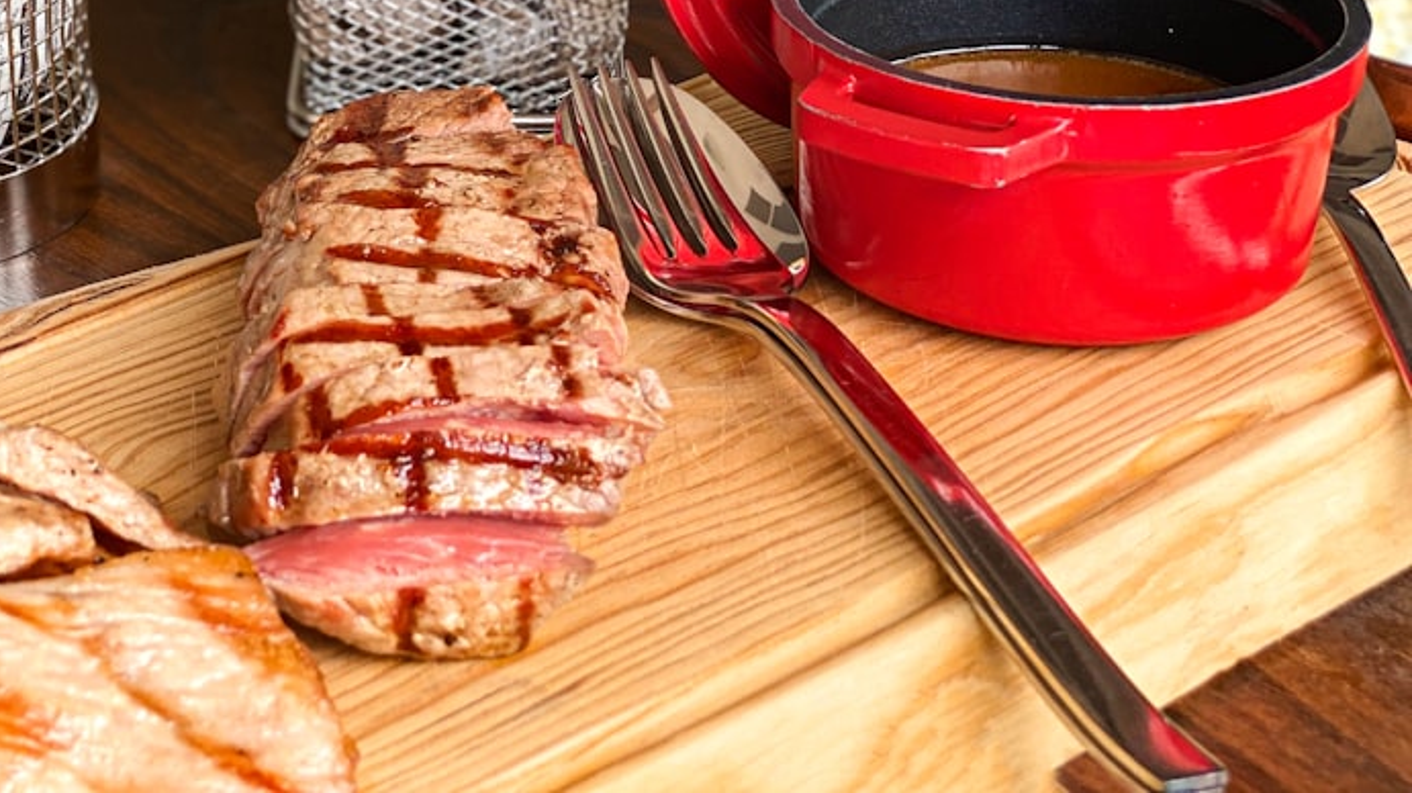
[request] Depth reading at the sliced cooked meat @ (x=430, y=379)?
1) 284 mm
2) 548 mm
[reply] 2)
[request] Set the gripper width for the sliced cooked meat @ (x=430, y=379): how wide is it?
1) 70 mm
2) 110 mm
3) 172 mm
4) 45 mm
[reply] 1)
